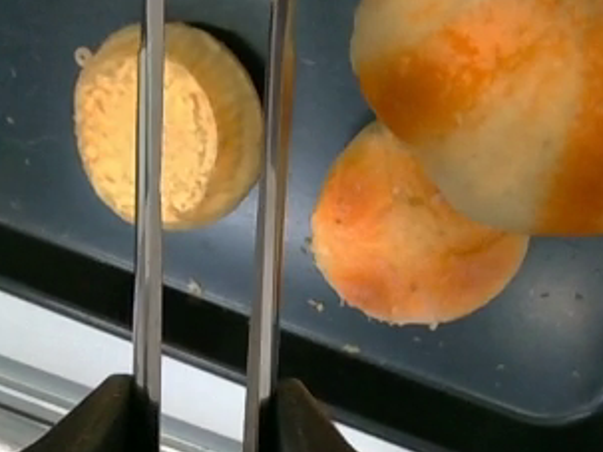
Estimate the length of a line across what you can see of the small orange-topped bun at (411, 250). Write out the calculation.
Physical span: about 6.1 cm
Edge pixels: (324, 183), (482, 305)
Apparent span = sqrt((482 - 324)^2 + (305 - 183)^2) = 200 px
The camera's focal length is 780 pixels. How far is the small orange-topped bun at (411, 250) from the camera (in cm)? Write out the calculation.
Distance from the camera = focal length * physical span / apparent span = 780 * 6.1 / 200 = 23.8 cm
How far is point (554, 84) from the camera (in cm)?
17.2
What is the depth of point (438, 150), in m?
0.196
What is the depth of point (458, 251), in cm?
23.0
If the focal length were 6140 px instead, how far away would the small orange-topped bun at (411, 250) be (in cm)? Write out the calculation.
Distance from the camera = focal length * physical span / apparent span = 6140 * 6.1 / 200 = 187.3 cm
